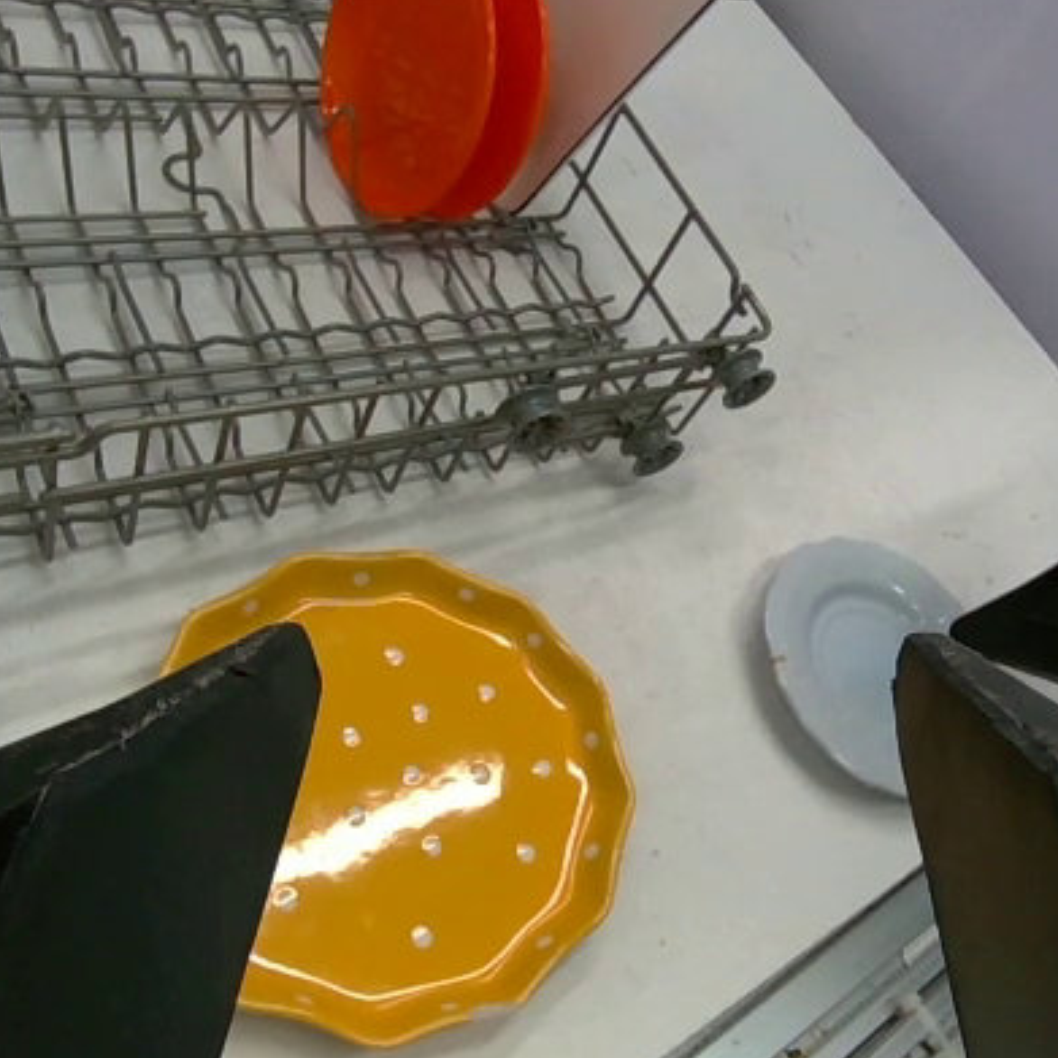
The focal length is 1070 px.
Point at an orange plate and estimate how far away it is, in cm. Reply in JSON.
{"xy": [461, 815], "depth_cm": 42.4}
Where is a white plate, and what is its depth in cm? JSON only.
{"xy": [848, 599], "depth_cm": 58.1}
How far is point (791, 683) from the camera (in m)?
0.523
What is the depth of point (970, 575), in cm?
64.8
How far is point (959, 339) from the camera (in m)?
0.785
